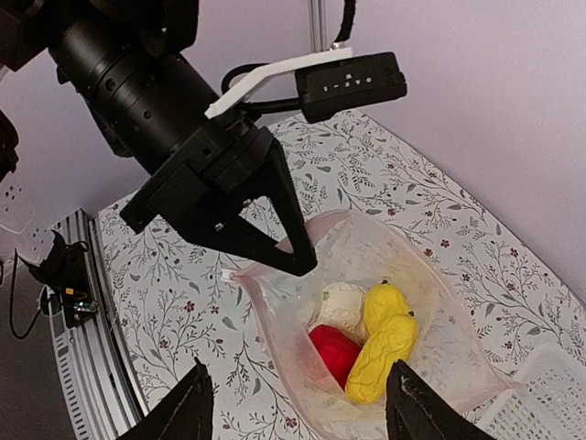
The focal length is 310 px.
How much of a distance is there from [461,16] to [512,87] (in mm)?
147

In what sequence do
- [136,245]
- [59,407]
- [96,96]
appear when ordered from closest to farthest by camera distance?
[96,96]
[59,407]
[136,245]

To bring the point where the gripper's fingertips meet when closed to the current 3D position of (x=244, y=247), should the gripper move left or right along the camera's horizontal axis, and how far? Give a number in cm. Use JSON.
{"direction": "left", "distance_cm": 2.9}

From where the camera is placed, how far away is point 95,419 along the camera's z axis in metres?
0.36

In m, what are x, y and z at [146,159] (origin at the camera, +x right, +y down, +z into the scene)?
(-0.072, -0.029, 0.140)

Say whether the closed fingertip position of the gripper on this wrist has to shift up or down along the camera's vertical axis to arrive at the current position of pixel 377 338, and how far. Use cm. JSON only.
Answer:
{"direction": "down", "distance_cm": 6.7}

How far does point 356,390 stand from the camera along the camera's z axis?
28.1cm

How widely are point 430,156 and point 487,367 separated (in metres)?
0.45

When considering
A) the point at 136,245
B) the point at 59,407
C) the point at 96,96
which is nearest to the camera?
the point at 96,96

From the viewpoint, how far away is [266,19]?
2.066 feet

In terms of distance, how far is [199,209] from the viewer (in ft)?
0.48

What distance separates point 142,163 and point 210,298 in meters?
0.39

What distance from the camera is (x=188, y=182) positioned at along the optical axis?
0.12m

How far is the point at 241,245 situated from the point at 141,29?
0.12 metres

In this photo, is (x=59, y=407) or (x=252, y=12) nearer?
(x=59, y=407)

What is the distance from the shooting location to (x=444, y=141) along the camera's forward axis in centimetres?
58.7

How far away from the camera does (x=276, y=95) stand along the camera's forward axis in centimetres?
79.4

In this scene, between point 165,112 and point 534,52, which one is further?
point 534,52

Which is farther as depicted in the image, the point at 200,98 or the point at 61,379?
the point at 61,379

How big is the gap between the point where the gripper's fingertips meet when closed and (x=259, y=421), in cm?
35.7

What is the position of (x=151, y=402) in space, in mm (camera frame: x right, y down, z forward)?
(-217, 281, 384)

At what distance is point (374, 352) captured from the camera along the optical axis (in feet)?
0.93

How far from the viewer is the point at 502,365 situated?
0.37 meters

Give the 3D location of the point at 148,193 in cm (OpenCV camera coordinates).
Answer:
(-6.2, -1.0, 12.3)

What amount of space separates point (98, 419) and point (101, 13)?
21.24 inches

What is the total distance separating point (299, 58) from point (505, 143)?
0.50 metres

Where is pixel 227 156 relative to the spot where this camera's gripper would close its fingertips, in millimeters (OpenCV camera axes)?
(-28, -77, 28)
